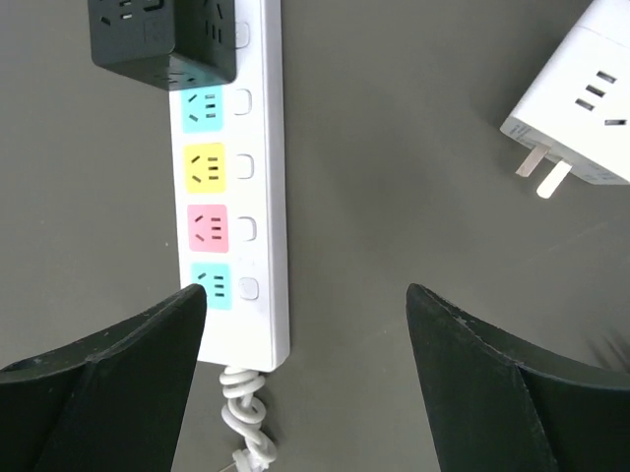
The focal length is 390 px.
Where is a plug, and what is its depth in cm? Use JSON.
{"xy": [171, 44], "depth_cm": 19.7}
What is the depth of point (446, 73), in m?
0.237
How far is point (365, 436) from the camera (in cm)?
28.9
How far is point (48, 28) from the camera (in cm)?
33.9
